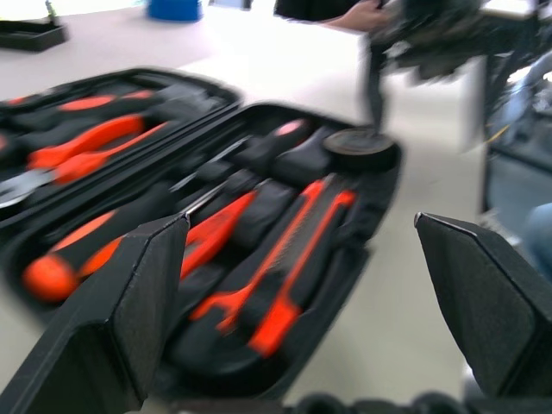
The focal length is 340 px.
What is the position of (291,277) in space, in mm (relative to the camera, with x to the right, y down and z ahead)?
(8, 32, 162)

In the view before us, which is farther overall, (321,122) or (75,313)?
(321,122)

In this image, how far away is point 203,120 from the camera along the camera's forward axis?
0.270 metres

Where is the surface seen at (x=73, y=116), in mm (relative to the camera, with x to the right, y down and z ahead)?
(-155, -73, 262)

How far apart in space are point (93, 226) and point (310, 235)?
4.34 inches

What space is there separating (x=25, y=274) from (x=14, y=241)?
0.020 metres

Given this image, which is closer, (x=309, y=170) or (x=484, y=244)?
(x=484, y=244)

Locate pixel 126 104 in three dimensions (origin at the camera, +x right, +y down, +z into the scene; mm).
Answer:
(-125, -88, 286)

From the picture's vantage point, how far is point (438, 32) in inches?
8.91

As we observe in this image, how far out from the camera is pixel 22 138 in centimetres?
23.3

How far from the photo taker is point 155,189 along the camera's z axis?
20.3 centimetres

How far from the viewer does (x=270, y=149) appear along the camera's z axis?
0.823 feet

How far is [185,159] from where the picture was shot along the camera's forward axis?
0.237 metres

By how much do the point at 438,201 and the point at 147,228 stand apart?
0.238 meters

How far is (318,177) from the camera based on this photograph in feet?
0.772

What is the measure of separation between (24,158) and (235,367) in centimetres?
20.0

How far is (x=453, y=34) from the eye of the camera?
22.3cm

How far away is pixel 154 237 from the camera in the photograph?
0.255 feet

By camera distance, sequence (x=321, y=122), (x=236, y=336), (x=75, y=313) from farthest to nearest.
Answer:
(x=321, y=122) > (x=236, y=336) > (x=75, y=313)

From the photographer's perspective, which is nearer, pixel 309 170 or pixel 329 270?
pixel 329 270

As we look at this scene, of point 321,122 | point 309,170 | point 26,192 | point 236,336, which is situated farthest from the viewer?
point 321,122

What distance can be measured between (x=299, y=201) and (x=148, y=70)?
9.87 inches

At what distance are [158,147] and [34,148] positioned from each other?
8.2cm
